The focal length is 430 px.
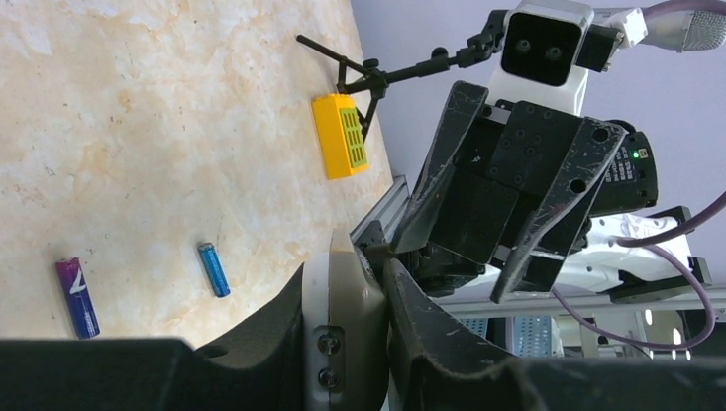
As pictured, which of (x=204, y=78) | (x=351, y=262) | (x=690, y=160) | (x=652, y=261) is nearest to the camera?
(x=351, y=262)

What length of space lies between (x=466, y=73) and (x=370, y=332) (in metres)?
0.70

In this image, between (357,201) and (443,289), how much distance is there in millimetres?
183

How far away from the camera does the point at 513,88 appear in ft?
0.89

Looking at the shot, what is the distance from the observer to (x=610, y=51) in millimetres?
244

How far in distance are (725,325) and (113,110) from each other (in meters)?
1.07

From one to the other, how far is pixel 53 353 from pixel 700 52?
0.84 meters

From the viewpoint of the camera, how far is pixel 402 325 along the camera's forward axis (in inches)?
3.60

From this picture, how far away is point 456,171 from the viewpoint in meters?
0.27

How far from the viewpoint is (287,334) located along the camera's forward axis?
0.08 metres

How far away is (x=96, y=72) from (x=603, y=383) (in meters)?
0.30

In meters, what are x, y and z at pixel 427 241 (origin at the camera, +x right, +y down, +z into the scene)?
(0.040, 0.022, 0.266)

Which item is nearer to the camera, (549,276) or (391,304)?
(391,304)

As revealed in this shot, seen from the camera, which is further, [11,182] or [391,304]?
[11,182]

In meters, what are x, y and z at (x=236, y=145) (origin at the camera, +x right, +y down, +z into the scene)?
(-0.111, -0.053, 0.372)

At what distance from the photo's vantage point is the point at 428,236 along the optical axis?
0.27m

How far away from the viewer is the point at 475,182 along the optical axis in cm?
26.5

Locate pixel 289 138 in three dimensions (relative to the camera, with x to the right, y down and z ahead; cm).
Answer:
(-7.9, -7.2, 46.1)

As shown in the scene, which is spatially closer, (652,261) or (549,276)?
(549,276)

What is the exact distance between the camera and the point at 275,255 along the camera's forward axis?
1.329ft

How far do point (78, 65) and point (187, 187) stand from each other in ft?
0.34

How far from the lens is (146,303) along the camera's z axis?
0.26m

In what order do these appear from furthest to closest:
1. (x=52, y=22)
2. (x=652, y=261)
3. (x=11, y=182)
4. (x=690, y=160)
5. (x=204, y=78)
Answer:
1. (x=690, y=160)
2. (x=652, y=261)
3. (x=204, y=78)
4. (x=52, y=22)
5. (x=11, y=182)
